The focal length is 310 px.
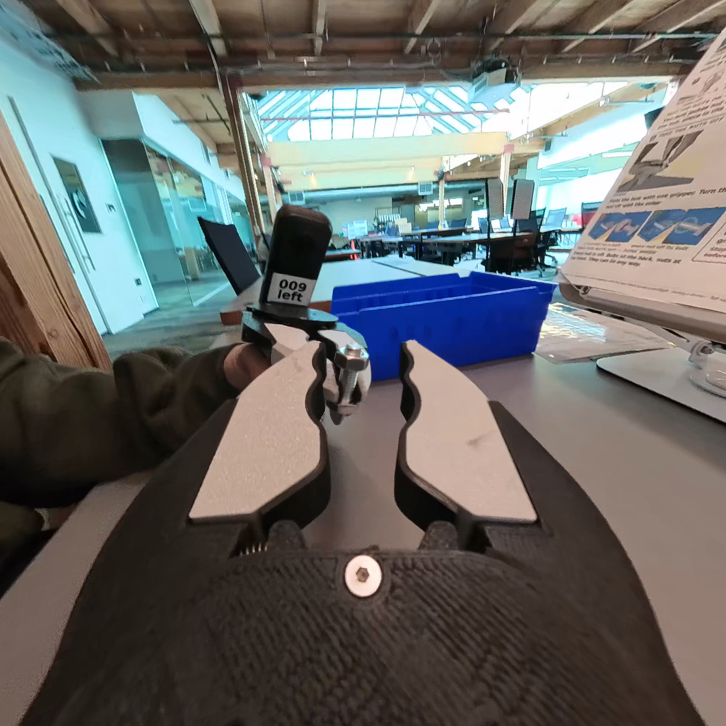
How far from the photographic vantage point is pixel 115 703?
0.125 ft

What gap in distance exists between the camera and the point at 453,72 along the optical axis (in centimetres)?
437.6

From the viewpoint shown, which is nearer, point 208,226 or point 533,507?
point 533,507

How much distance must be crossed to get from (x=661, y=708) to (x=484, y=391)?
1.129ft

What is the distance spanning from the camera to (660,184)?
0.320 metres

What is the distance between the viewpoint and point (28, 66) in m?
3.136

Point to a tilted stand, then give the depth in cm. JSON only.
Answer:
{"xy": [643, 309], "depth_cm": 28.9}

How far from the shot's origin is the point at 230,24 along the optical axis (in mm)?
3707

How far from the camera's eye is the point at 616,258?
1.097 ft

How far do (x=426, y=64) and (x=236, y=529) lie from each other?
19.599ft

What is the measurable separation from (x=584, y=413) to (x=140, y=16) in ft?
18.830

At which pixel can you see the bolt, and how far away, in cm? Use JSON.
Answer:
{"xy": [349, 377], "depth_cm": 16.1}

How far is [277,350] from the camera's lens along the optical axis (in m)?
0.184

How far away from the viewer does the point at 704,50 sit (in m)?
4.615

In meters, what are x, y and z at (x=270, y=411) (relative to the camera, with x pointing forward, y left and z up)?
(0.088, 0.027, -0.014)

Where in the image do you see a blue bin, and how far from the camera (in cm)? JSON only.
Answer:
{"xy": [452, 322], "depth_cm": 39.7}

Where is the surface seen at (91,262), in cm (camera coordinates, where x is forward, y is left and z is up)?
(369.5, 328.6, 121.0)

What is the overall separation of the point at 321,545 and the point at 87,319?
872mm

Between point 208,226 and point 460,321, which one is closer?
point 460,321

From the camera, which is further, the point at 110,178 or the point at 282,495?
the point at 110,178
